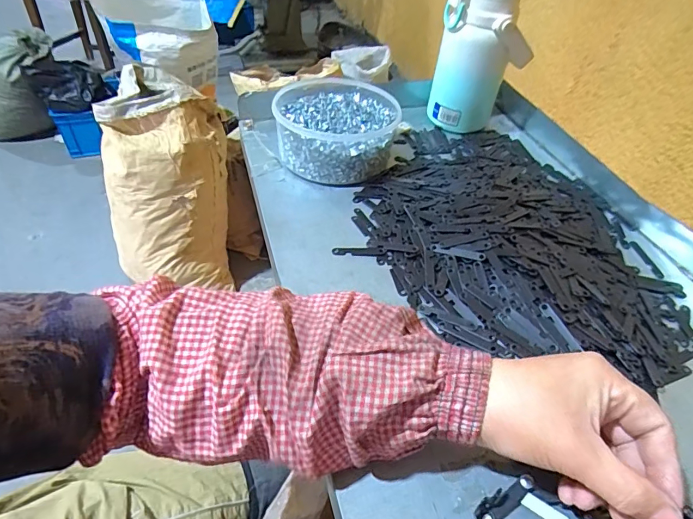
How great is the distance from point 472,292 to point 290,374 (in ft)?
0.67

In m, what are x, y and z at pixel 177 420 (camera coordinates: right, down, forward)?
(-0.098, 0.094, 0.255)

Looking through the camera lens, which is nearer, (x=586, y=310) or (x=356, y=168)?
(x=586, y=310)

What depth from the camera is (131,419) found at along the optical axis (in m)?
0.27

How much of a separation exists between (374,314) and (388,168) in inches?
12.15

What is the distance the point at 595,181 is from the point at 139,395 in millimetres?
546

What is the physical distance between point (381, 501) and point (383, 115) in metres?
0.42

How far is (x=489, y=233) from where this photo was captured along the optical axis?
0.44 meters

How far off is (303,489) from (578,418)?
1.287 feet

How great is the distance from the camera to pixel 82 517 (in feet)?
1.43

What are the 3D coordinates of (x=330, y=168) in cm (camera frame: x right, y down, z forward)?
(-1.8, -10.4, 50.2)

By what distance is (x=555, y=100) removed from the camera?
5.247 feet

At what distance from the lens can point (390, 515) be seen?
0.886 ft

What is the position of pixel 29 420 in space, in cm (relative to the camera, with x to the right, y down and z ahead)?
(-15.8, 8.0, 21.8)

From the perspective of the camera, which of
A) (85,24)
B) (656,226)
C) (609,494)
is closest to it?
(609,494)

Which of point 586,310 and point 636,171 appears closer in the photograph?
point 586,310

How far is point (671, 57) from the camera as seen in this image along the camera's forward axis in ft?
3.84

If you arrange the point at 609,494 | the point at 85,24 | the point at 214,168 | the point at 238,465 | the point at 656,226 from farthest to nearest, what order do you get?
the point at 85,24, the point at 214,168, the point at 238,465, the point at 656,226, the point at 609,494

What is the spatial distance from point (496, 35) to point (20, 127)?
217.1cm

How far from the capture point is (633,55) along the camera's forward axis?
4.210ft

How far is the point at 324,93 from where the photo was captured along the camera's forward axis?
57.0 cm

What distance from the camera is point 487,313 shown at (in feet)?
1.23

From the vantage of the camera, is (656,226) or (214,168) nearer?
(656,226)
